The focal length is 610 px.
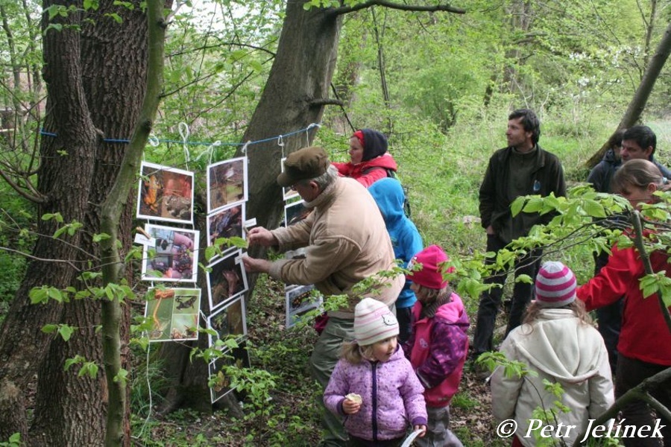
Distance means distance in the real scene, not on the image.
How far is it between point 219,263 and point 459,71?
12.5 metres

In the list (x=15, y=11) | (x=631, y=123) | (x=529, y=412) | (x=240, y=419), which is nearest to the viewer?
(x=529, y=412)

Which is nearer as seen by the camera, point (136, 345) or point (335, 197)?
point (335, 197)

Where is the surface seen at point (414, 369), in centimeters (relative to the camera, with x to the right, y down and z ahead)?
(46, 85, 354)

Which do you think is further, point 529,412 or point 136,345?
point 136,345

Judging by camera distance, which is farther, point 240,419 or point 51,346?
point 240,419

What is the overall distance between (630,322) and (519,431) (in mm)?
888

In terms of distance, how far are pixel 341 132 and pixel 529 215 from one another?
4001mm

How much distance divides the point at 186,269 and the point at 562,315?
2.05m

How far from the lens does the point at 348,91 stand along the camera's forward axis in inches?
324

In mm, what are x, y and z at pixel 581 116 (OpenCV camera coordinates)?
(5265, -2293, 13016)

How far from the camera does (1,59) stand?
512 centimetres

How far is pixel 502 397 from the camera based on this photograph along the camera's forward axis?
3.17 metres

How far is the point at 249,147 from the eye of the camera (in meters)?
4.44

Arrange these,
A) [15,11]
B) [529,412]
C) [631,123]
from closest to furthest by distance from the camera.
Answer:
1. [529,412]
2. [15,11]
3. [631,123]

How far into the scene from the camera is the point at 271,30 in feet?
19.6

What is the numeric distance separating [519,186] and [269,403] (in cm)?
267

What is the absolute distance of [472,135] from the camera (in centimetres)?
1283

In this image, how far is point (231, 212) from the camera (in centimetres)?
381

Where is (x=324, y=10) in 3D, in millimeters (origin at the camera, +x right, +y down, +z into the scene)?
(-79, -1564, 4445)

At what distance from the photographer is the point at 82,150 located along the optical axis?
11.0 ft

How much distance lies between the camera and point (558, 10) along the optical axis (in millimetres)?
10859

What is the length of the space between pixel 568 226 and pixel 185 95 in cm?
437
